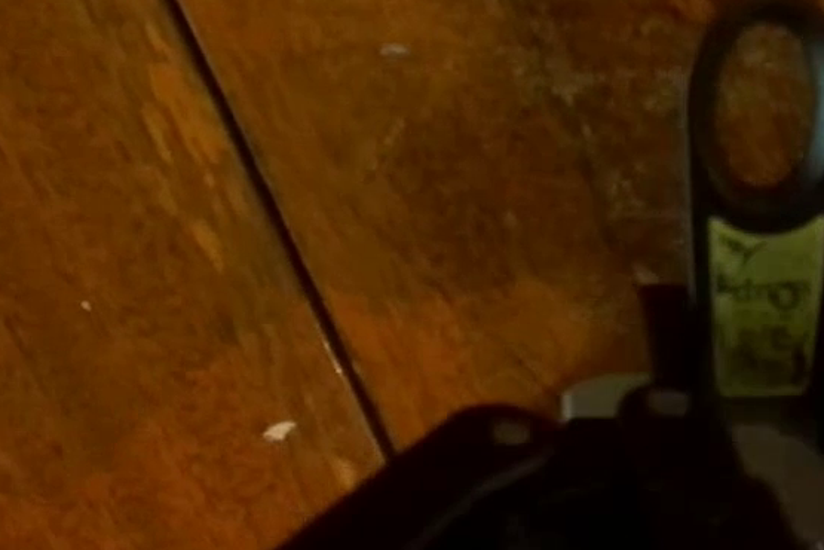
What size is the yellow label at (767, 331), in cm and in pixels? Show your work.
Real size ≈ 2.5 cm
Endpoints: (767, 235), (767, 396)
Apparent size = 396 − 235 = 161 px
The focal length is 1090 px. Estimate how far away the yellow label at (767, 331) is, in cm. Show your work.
Depth = focal length × real size ÷ apparent size = 1090 × 2.5 ÷ 161 = 16.9 cm
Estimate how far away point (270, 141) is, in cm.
18.5
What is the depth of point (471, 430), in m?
0.119
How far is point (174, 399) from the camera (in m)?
0.198
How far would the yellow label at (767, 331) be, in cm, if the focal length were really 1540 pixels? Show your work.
Depth = focal length × real size ÷ apparent size = 1540 × 2.5 ÷ 161 = 23.9 cm
